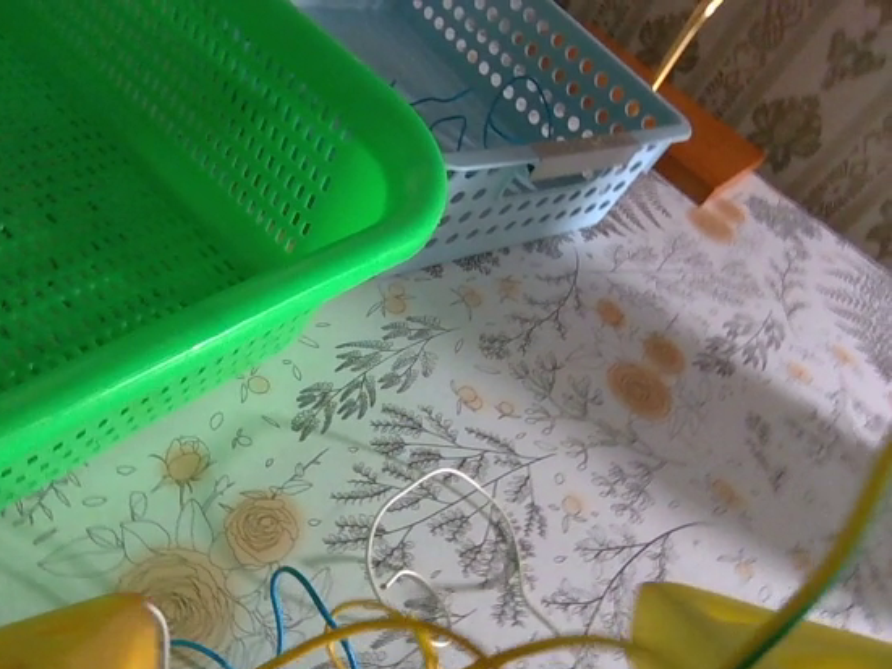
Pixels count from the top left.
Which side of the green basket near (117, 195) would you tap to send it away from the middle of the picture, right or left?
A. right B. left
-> A
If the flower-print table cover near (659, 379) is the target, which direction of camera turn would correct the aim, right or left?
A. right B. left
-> A
